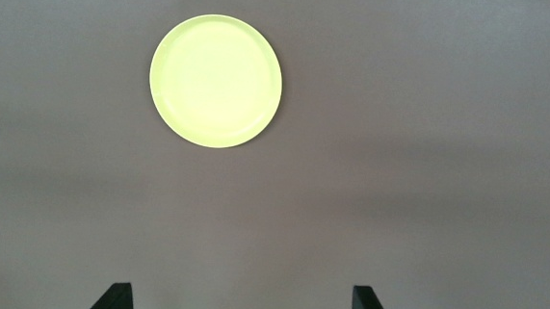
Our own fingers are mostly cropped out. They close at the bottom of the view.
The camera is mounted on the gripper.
Operator check: the yellow plate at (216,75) left or right of TCP?
Left
The yellow plate: how far in front of the fingers, along the direction the hand points?
38.7 centimeters
